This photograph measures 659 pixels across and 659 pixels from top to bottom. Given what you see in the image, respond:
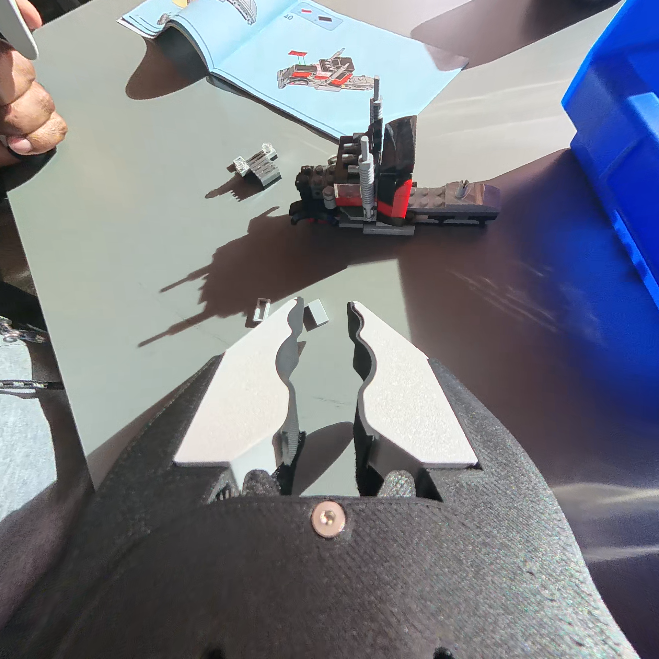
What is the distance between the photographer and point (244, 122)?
238 mm

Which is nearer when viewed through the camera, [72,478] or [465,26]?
[72,478]

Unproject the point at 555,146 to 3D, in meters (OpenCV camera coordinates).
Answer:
(0.157, -0.127, 0.192)

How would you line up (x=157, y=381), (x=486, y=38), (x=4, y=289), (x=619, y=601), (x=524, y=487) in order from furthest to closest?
(x=4, y=289), (x=486, y=38), (x=157, y=381), (x=619, y=601), (x=524, y=487)

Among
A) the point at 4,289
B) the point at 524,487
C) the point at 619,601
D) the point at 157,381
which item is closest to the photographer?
the point at 524,487

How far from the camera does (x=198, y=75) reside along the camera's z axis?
0.267 meters

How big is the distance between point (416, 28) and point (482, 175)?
6.97 inches

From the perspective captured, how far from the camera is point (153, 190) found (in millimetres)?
225

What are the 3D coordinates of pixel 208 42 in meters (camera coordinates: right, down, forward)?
(-0.109, -0.257, 0.248)

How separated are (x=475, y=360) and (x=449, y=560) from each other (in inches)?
4.93

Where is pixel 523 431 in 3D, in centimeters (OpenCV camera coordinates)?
(9.8, 5.1, 13.9)

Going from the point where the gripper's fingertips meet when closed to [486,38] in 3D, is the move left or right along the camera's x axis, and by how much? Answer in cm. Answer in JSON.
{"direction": "right", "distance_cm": 13.4}

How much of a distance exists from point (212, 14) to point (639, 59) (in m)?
0.316

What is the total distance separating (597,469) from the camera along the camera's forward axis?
131 millimetres

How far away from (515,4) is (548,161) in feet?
0.598

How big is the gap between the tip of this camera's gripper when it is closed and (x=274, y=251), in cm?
6.7

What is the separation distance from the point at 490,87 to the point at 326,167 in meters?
0.164

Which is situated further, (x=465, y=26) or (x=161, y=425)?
(x=465, y=26)

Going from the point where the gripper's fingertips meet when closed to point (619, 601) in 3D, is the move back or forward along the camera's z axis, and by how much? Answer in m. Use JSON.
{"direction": "back", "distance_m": 0.038}

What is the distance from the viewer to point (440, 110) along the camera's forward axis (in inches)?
8.48

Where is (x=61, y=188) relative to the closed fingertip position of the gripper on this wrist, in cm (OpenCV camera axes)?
(-22.9, -10.7, 8.5)

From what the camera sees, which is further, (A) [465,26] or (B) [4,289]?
(B) [4,289]

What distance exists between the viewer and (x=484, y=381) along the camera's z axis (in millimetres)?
149

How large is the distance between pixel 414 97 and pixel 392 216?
0.459ft

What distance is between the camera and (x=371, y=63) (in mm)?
241

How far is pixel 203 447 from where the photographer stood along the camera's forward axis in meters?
0.066

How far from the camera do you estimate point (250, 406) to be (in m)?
0.076
